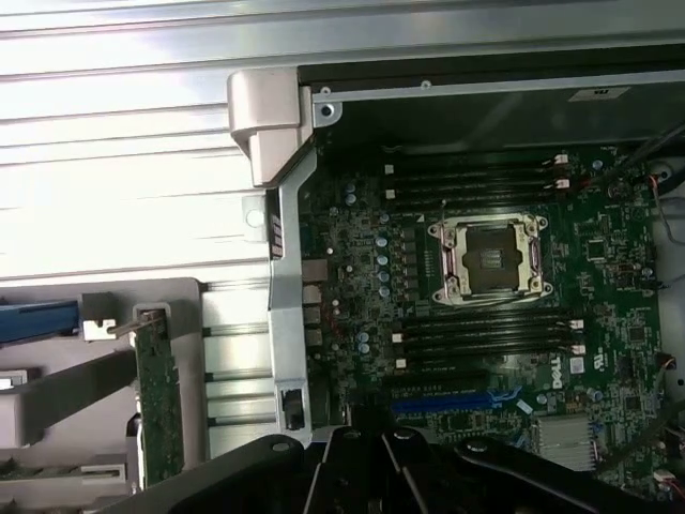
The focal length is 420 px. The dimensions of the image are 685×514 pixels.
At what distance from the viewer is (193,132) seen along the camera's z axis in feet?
1.230

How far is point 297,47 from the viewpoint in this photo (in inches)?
14.71

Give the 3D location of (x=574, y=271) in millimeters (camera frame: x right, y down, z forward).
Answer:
(198, 8, 356)

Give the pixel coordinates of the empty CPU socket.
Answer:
[491, 258]

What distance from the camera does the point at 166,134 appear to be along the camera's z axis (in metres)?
0.375

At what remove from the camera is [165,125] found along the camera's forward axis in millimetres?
375

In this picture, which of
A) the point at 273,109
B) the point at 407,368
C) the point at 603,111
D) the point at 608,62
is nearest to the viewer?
the point at 273,109

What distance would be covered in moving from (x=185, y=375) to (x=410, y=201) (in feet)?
0.799

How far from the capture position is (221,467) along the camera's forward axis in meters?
0.090

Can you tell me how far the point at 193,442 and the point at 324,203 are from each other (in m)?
0.235

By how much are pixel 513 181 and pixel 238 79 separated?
9.66 inches

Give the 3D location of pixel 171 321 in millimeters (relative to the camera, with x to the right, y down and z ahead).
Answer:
(-132, 46, 328)

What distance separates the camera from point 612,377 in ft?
1.160

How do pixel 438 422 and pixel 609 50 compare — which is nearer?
pixel 609 50

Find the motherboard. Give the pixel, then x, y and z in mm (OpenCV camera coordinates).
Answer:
(354,269), at (11, 6, 353)

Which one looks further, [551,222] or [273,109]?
[551,222]

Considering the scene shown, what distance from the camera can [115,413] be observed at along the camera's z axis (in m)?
0.361

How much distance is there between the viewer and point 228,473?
87 millimetres

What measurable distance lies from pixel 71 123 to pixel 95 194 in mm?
68
